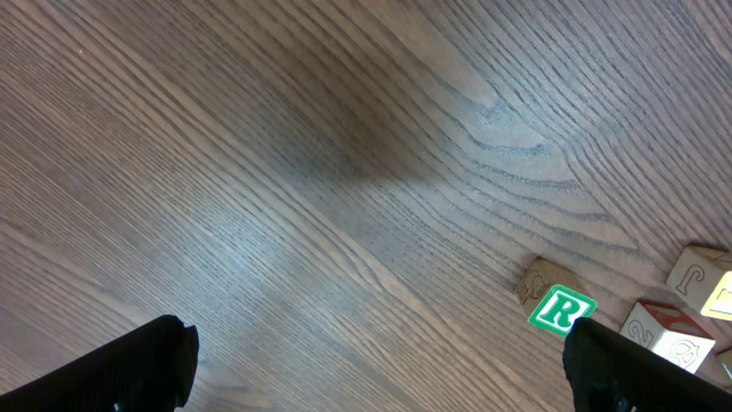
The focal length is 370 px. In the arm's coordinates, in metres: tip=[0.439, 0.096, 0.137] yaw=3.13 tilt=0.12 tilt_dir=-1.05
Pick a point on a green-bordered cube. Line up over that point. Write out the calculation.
Green-bordered cube: at (555, 299)
Spot straight below the gripper: (381, 181)
Gap right in the picture ≈ 0.103 m
Gap up in the picture ≈ -0.059 m
Picture right, in the arm's axes = (cos(yaw), sin(yaw)) = (cos(3.13), sin(3.13)) = (-1.000, 0.012)
Picture up, in the arm's axes = (-sin(yaw), cos(yaw)) = (-0.012, -1.000)
Move = gap right × picture right + gap up × picture up = 0.103 × (-1.000, 0.012) + (-0.059) × (-0.012, -1.000) = (-0.102, 0.060) m
New position = tip + move = (0.439, 0.096) + (-0.102, 0.060) = (0.337, 0.156) m
Distance to move = √((-0.102)² + 0.060²) = 0.118 m
Lined up before the move (within 0.02 m)? 0.118 ≥ 0.02, so no
